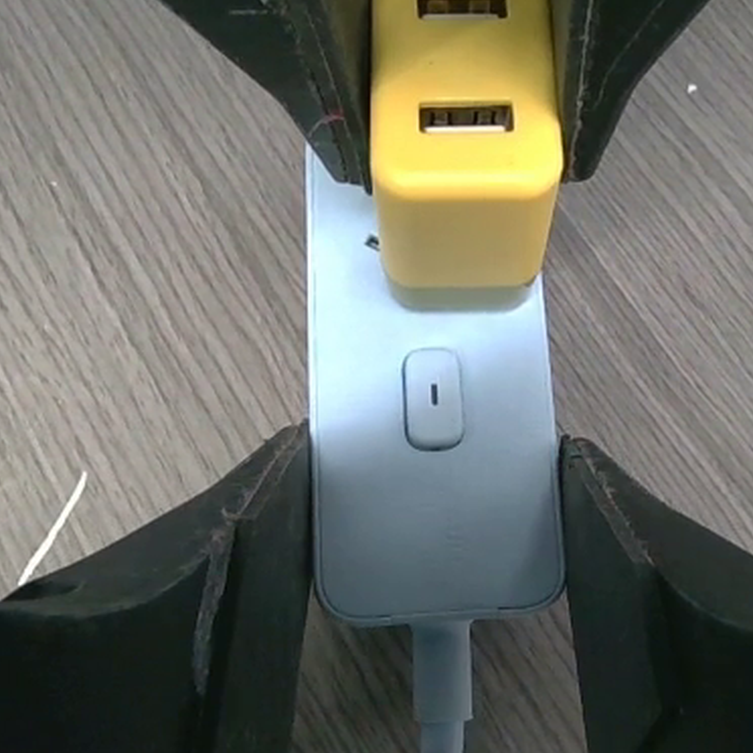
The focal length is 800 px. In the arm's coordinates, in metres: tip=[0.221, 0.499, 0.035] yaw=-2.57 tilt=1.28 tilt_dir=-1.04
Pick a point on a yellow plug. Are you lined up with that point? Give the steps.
Yellow plug: pixel (464, 86)
Going straight down, the gripper lands at: (441, 459)
Error right in the image ~ -0.004 m
Error up in the image ~ 0.032 m
Image right, in the arm's axes = (cos(yaw), sin(yaw)) = (cos(-2.57), sin(-2.57)) = (-0.841, -0.541)
Image up, in the arm's axes = (-sin(yaw), cos(yaw)) = (0.541, -0.841)
Move = error right * image right + error up * image up = -0.004 * (-0.841, -0.541) + 0.032 * (0.541, -0.841) = (0.021, -0.025) m
New position = tip + move = (0.221, 0.499) + (0.021, -0.025) = (0.242, 0.474) m
Length of the move = sqrt(0.021**2 + (-0.025)**2) = 0.033 m
Lined up (within 0.02 m)? 0.033 >= 0.02, so no
